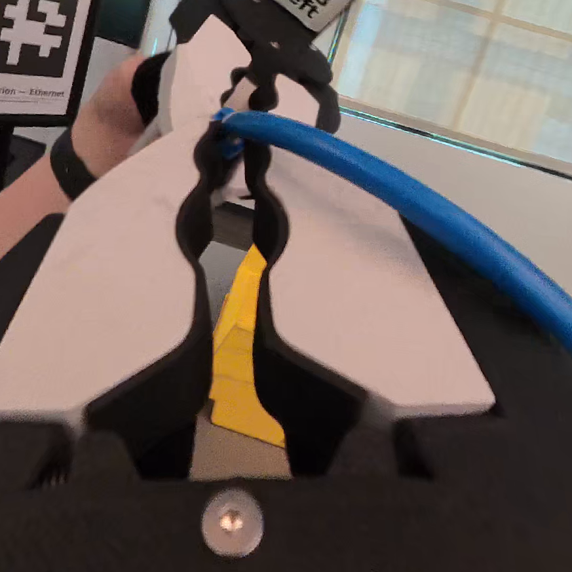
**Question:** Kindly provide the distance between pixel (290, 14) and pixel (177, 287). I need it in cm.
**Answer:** Approximately 23.6 centimetres.

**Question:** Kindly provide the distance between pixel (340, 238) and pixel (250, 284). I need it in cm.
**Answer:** Approximately 53.8 centimetres.

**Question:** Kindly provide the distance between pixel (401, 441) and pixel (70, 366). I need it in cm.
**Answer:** Approximately 4.2 centimetres.

